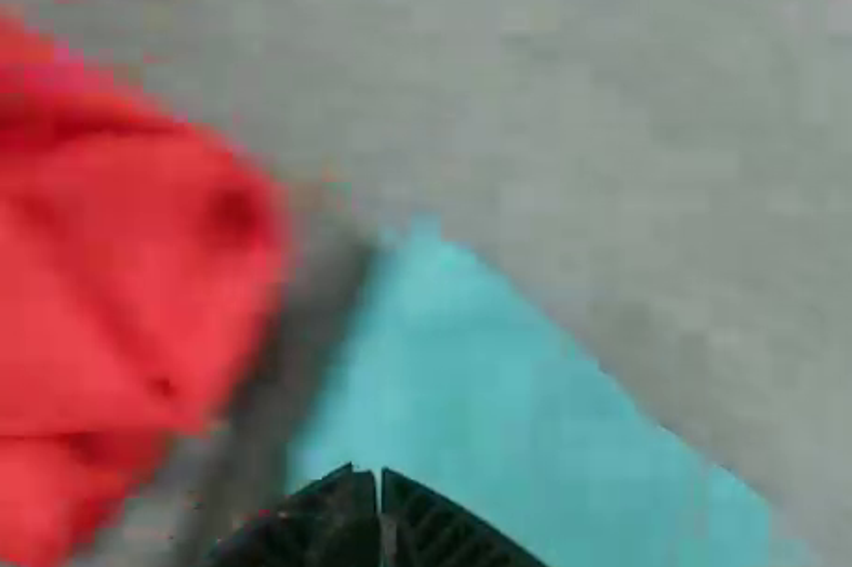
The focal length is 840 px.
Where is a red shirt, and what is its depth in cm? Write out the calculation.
Pixel: (23, 316)
Endpoints: (66, 49), (66, 560)
Apparent size = 560 - 49 = 511 px
Physical size ≈ 14.5 cm
Distance from the camera = focal length · physical size / apparent size = 840 · 14.5 / 511 = 23.8 cm
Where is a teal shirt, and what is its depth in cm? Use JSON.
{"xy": [534, 504], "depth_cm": 27.6}
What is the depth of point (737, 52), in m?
0.350
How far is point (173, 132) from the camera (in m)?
0.236
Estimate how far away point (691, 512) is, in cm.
30.3
